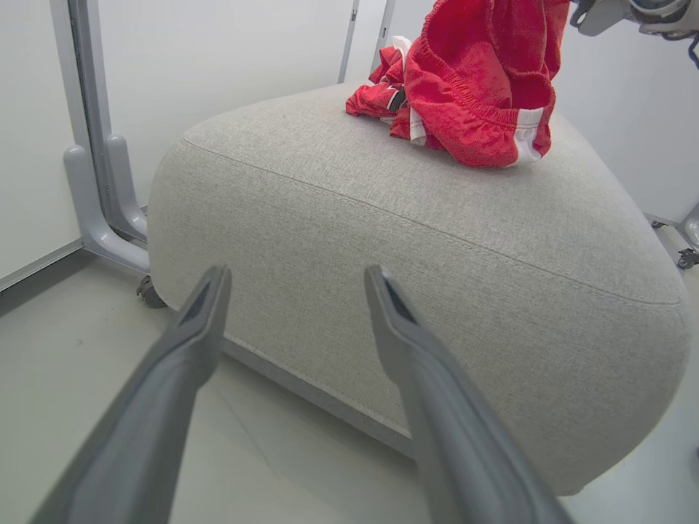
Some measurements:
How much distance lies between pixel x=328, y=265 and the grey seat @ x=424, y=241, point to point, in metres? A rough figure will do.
0.09m
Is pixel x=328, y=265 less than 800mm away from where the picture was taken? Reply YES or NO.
YES
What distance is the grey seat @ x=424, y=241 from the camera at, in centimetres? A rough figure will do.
30cm from the camera.
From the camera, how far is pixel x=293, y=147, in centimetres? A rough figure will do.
Estimated at 36cm.
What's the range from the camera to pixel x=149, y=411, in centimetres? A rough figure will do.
I'd estimate 6cm.
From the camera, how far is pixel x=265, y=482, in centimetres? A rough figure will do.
That's 42cm.
